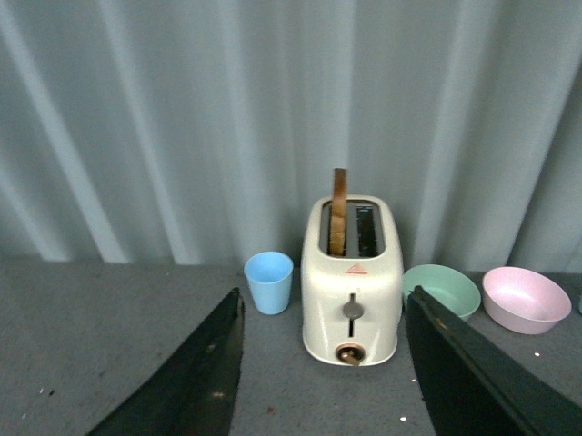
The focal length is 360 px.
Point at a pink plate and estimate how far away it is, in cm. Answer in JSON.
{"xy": [522, 299], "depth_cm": 60.2}
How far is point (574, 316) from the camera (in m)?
0.571
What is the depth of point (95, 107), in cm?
57.9
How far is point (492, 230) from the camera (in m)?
0.590
